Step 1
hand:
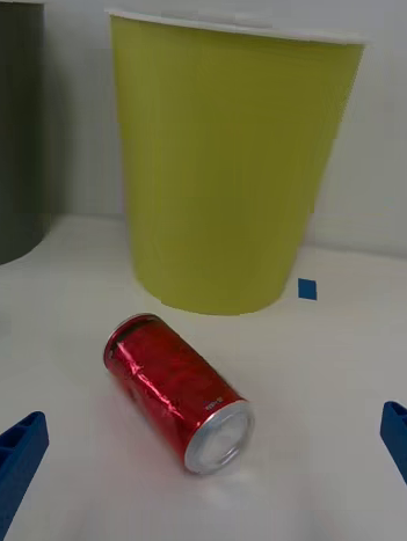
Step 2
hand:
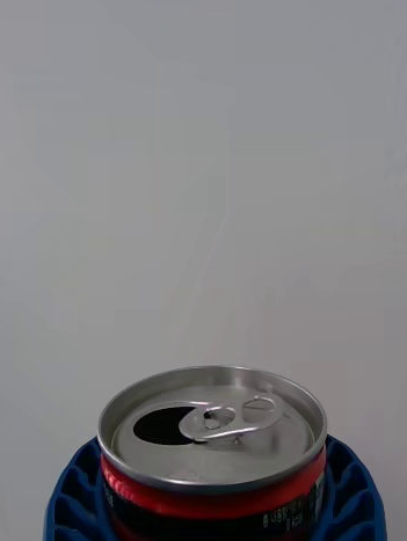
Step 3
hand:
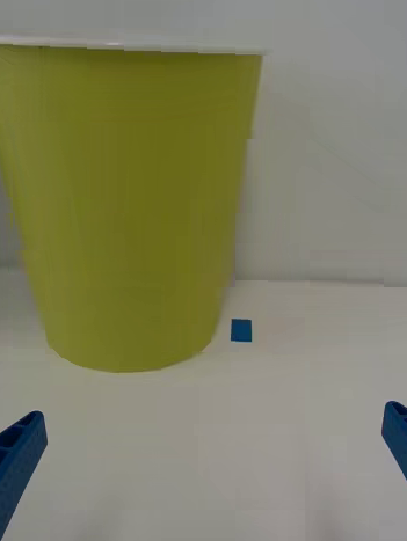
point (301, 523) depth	244 millimeters
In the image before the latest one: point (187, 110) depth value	214 millimeters
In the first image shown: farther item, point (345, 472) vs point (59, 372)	point (59, 372)
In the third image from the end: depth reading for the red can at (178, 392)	262 millimeters
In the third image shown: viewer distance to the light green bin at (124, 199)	282 millimeters
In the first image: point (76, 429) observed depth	291 millimeters
